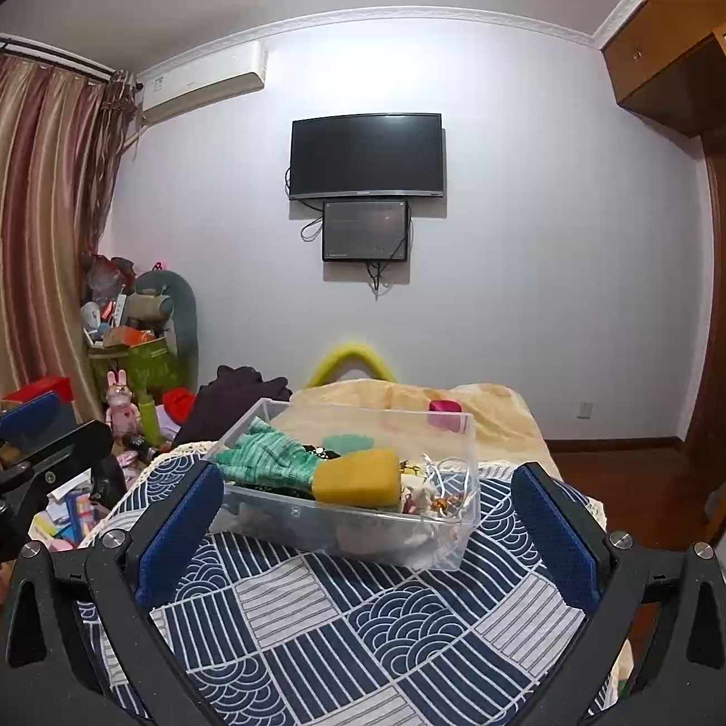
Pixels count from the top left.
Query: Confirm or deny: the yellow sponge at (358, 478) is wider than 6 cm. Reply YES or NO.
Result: NO
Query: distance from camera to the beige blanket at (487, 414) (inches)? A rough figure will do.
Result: 33 in
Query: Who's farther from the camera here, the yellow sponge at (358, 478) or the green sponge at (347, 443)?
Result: The green sponge
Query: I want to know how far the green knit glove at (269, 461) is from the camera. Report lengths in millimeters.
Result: 292 mm
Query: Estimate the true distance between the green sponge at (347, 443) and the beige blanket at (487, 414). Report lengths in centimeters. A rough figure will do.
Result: 56 cm
